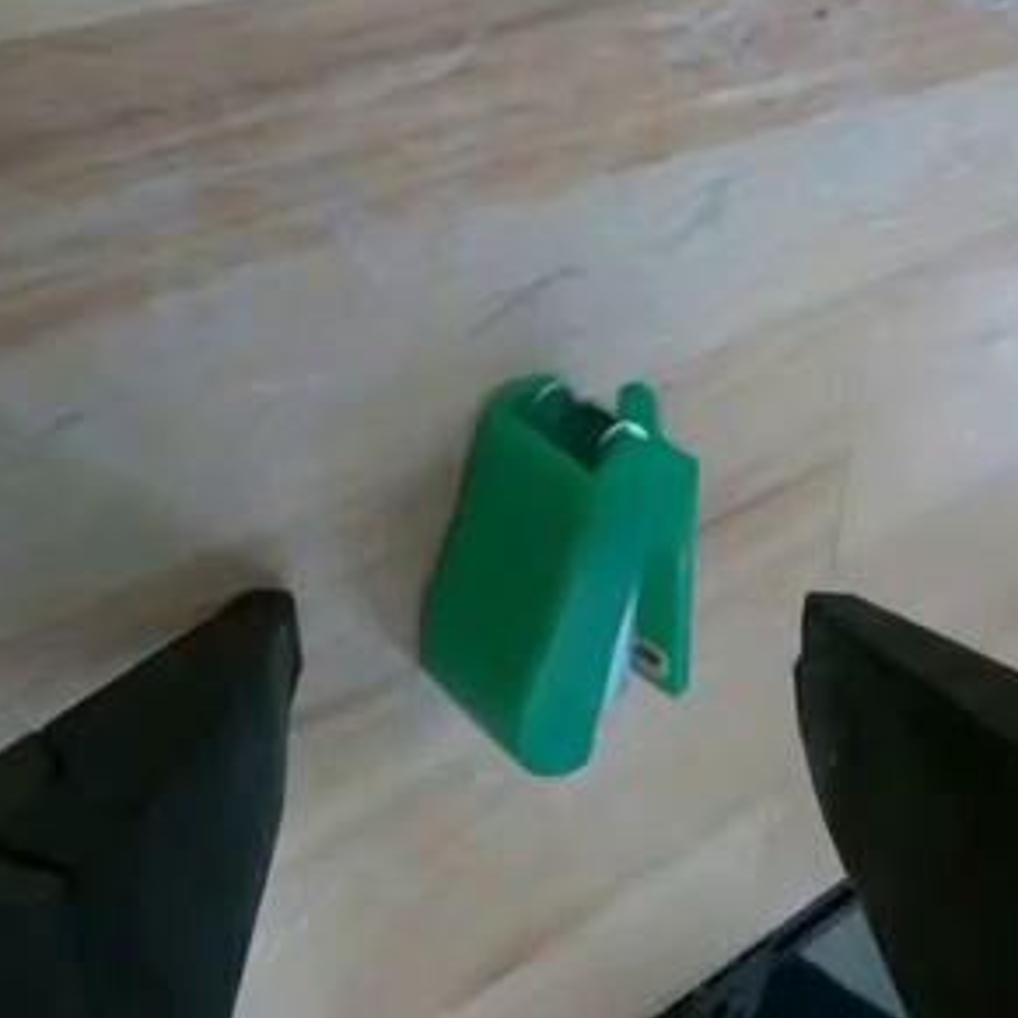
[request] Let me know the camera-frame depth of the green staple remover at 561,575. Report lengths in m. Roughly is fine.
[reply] 0.11 meters.
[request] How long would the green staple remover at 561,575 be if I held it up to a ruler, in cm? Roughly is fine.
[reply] 4 centimeters.
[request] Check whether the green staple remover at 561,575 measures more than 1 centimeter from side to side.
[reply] Yes.
